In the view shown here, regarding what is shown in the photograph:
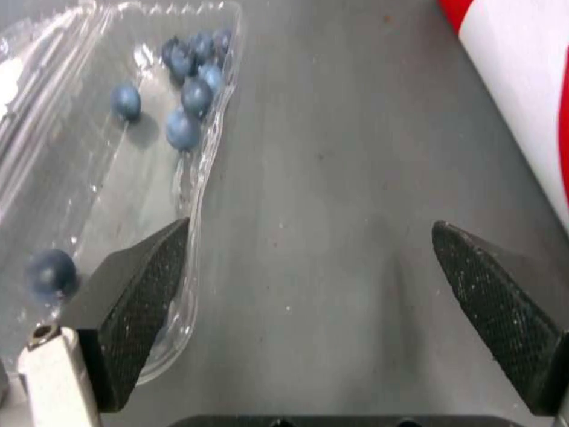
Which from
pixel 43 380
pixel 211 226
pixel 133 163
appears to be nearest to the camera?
pixel 43 380

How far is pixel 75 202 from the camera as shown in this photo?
17.5cm

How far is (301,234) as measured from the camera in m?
0.158

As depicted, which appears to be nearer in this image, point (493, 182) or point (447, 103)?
point (493, 182)

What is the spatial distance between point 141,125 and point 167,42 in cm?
7.2

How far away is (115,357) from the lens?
7.0cm

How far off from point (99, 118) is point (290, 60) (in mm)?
145

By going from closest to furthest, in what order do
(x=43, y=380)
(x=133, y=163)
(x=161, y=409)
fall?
1. (x=43, y=380)
2. (x=161, y=409)
3. (x=133, y=163)

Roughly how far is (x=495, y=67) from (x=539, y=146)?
5.2 centimetres

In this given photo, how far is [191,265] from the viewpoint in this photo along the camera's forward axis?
0.152 m

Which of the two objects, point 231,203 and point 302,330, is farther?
point 231,203

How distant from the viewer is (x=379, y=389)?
0.120 m

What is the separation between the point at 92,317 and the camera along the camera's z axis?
0.069 meters

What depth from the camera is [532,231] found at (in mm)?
150

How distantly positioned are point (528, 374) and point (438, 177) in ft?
0.362

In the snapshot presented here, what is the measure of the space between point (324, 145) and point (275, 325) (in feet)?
0.306

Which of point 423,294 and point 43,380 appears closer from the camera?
point 43,380

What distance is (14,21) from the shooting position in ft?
0.930

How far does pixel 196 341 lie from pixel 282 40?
196 millimetres

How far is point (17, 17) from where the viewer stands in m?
0.288

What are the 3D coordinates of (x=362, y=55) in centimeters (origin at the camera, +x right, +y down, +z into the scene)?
(6.2, -9.4, 23.2)

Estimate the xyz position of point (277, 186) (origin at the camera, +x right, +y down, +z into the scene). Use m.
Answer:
(-0.004, -0.012, 0.174)

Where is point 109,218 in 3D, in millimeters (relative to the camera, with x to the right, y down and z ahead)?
(-101, 2, 169)
